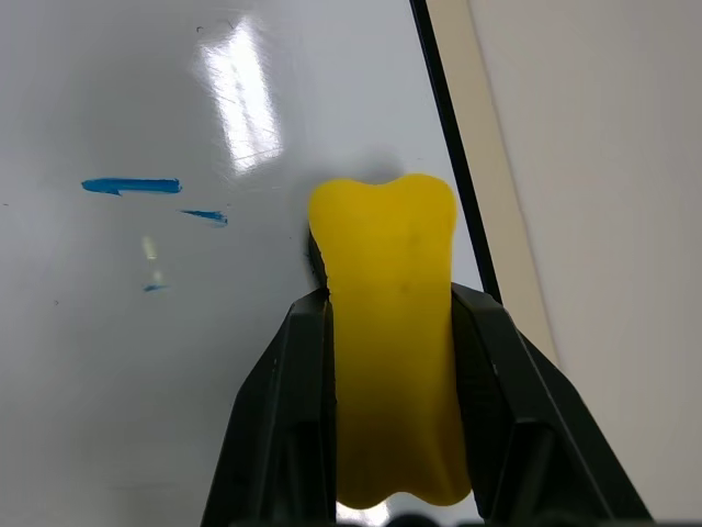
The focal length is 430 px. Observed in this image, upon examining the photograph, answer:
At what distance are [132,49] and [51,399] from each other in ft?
0.25

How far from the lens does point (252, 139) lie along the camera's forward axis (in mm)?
98

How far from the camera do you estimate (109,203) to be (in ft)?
0.30

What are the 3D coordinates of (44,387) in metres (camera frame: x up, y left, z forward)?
(-0.026, 0.063, 0.089)

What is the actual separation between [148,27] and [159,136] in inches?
0.92

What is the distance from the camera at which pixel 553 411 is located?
63mm

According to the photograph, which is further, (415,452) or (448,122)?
(448,122)

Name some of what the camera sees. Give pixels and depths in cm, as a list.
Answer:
- eraser (389,329): 8.4 cm

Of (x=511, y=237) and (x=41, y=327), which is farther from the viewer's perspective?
(x=511, y=237)

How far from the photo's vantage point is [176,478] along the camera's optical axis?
0.09 m

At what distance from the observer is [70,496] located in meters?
0.09

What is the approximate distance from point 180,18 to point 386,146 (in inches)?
2.13

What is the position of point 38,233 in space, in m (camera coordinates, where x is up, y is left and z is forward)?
(0.006, 0.063, 0.088)

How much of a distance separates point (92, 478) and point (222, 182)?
69 mm

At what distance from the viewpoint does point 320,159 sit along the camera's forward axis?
4.05 inches

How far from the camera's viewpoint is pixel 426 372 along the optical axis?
83mm

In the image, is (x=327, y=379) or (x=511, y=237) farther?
(x=511, y=237)

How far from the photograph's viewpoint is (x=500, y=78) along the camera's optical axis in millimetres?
118
